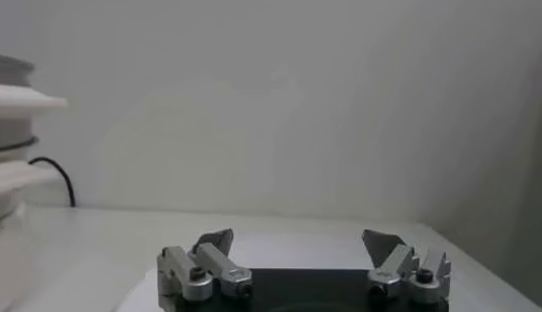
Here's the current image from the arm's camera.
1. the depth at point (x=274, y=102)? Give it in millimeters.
Around 588 millimeters.
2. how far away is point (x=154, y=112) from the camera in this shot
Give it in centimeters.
About 58.8 centimeters from the camera.
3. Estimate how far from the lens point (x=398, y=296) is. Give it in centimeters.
I'd estimate 14.4 centimeters.
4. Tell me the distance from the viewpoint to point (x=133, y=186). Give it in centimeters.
60.7 centimeters or so.
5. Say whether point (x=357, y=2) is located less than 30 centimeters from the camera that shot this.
no
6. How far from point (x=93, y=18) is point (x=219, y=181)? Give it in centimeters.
33.9 centimeters or so.
